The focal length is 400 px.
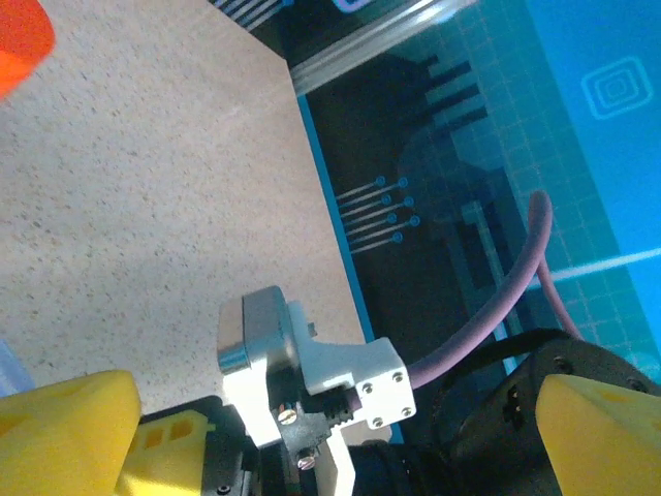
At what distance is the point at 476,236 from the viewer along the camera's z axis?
2.202 ft

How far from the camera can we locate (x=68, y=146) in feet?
1.041

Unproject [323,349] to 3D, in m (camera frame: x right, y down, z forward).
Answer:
(-0.002, 0.032, 0.127)

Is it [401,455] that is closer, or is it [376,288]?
[401,455]

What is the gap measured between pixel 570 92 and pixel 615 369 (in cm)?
61.1

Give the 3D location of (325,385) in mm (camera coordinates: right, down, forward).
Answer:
(-1, 40, 116)

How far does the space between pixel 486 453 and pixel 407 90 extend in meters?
0.693

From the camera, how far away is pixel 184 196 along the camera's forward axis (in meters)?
0.415

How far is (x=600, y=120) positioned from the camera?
1.948 feet

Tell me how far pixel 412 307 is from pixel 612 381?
0.585 metres

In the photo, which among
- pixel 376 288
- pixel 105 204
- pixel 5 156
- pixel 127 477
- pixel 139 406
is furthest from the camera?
pixel 376 288

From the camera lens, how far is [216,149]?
1.601 ft

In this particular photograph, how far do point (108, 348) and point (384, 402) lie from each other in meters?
0.256

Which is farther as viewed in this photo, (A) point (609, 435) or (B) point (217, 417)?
(B) point (217, 417)

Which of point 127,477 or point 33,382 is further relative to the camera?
point 33,382

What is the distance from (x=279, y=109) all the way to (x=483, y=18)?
1.233 ft

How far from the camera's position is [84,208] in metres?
0.313

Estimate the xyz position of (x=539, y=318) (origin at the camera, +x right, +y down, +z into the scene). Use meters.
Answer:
(0.326, 0.111, 0.622)

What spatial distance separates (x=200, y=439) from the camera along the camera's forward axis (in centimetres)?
16.5

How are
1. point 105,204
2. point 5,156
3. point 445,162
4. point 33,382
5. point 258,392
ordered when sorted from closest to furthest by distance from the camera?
point 258,392, point 33,382, point 5,156, point 105,204, point 445,162

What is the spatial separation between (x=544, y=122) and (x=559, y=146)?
44mm

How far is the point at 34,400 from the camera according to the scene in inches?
2.96

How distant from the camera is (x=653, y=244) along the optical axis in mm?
565
